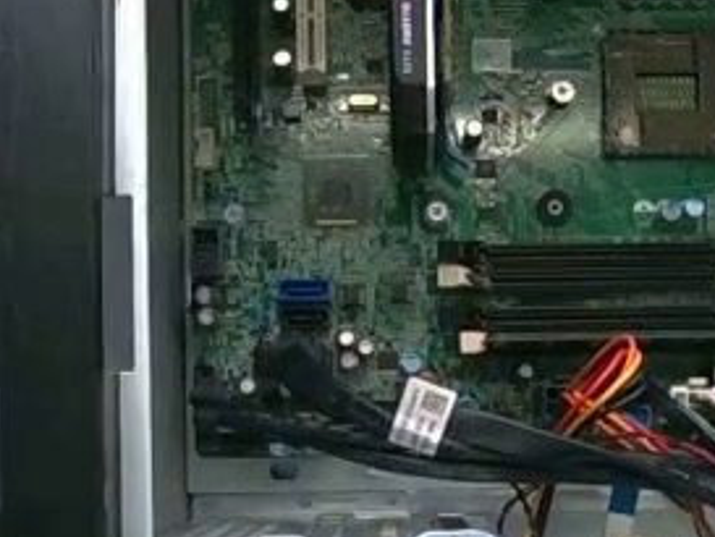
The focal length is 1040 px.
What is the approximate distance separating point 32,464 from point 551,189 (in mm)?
212

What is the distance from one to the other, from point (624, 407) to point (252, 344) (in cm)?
12.1

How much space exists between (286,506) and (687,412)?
135 millimetres

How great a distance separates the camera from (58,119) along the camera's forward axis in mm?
190

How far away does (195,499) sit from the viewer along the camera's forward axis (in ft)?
1.130

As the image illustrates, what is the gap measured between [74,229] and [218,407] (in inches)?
5.53

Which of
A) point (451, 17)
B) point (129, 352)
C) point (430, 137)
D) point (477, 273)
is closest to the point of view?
point (129, 352)

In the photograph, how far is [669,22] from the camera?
35.4 cm

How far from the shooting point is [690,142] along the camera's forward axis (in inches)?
13.56

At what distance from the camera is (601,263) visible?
0.334 metres

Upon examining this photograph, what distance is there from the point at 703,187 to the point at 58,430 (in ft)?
0.785

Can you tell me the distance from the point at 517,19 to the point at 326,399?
15.2 cm

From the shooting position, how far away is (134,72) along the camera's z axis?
198 mm

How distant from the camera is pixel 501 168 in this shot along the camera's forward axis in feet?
1.141

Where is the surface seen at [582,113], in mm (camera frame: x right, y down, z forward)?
(75, -51, 350)

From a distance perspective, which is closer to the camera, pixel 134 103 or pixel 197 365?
pixel 134 103

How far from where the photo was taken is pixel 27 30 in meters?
0.192

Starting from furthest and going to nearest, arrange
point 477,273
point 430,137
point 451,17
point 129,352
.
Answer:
point 451,17, point 477,273, point 430,137, point 129,352

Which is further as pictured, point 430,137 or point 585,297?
point 585,297

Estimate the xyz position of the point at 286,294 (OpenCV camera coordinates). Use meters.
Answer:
(-0.022, 0.009, 0.338)

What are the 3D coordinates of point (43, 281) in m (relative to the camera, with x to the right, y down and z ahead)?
(-0.055, 0.003, 0.186)

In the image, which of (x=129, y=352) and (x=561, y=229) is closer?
(x=129, y=352)

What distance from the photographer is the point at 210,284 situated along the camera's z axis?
34.2 cm
